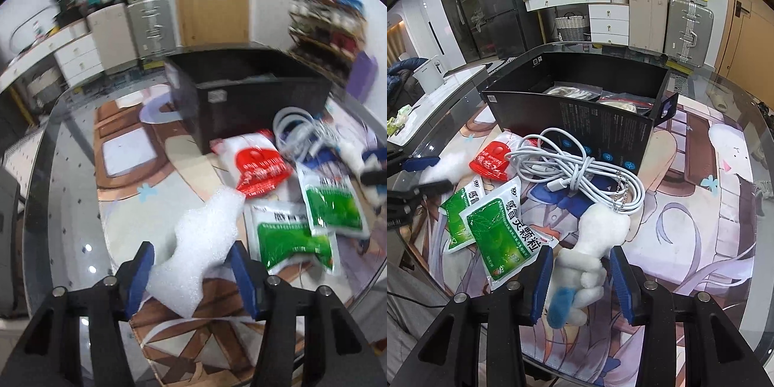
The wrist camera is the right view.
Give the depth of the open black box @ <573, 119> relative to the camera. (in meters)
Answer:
Around 0.142 meters.
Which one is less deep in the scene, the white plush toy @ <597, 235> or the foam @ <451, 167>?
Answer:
The white plush toy.
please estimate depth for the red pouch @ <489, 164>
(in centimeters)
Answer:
Around 16.7 centimeters.
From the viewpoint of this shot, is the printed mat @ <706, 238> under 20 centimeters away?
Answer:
Yep.
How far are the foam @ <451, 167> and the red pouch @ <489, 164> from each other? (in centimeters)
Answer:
Around 6.7 centimeters.
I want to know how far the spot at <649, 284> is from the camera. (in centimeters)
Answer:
Around 7.5 centimeters.
